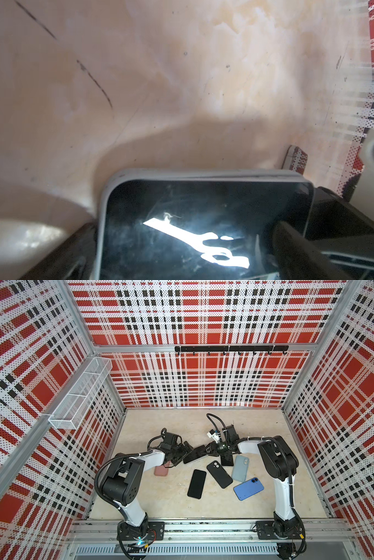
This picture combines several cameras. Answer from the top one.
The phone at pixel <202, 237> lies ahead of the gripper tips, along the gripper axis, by 1.3 centimeters.
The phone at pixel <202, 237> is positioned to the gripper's right.
